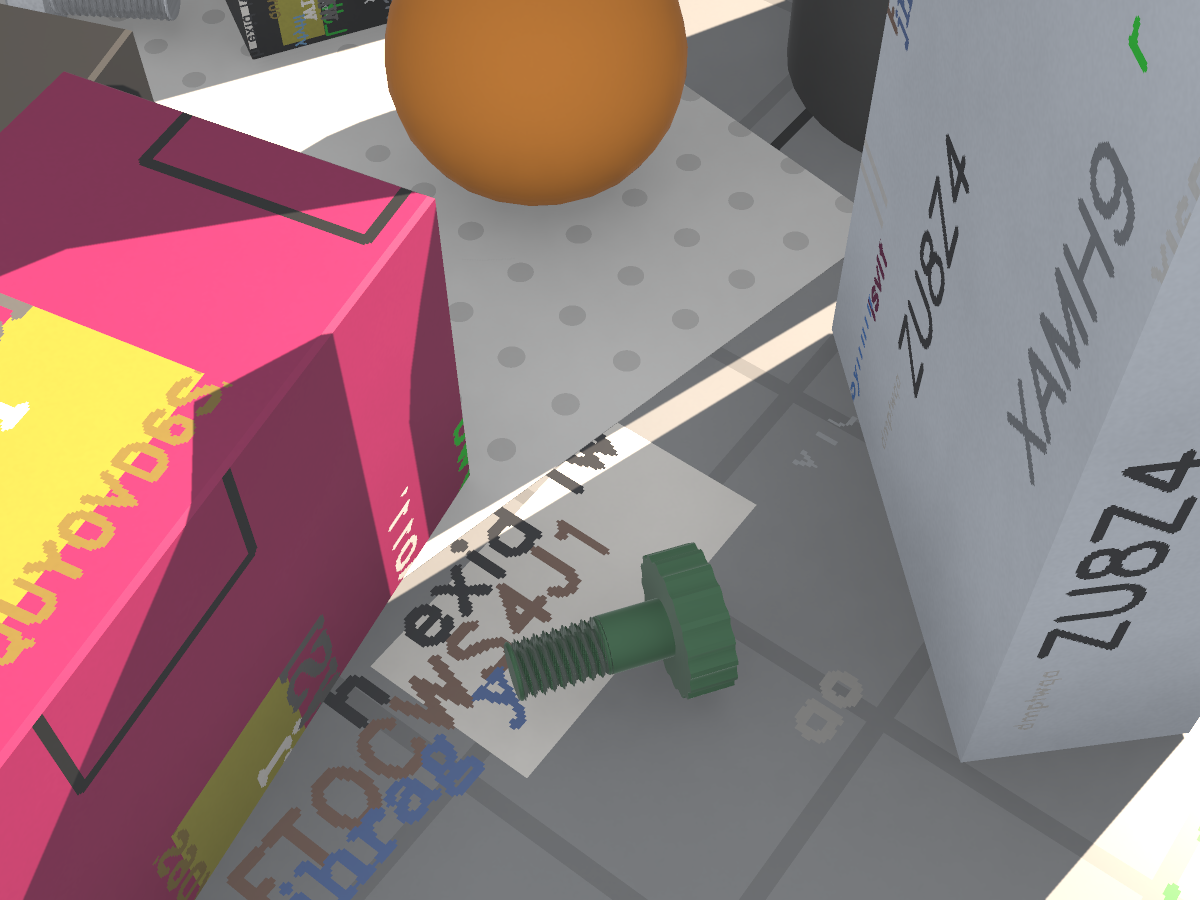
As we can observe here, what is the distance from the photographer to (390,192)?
223 mm

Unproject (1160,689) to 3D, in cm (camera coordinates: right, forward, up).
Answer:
(8.5, 23.3, -3.6)

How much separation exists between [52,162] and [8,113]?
4.7cm

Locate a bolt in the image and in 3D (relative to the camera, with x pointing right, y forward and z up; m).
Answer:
(641, 634), at (0.006, 0.242, -0.029)

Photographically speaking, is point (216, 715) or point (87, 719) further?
point (216, 715)

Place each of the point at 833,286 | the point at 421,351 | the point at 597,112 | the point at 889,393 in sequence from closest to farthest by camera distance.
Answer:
the point at 421,351 < the point at 889,393 < the point at 597,112 < the point at 833,286

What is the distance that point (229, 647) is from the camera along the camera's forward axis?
21.3cm

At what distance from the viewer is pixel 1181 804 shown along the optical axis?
24.2cm

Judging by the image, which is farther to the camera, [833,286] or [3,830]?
[833,286]

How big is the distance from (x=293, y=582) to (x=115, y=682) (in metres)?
0.04

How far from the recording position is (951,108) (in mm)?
214

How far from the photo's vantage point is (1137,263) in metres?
0.16

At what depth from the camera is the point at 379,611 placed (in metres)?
0.26

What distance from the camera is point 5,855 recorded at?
178 mm

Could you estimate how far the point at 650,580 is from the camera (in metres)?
0.25

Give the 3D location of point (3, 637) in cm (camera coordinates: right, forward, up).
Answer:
(-7.0, 18.0, -2.2)

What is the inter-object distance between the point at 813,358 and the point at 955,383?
0.234ft

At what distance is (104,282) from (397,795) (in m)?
0.09
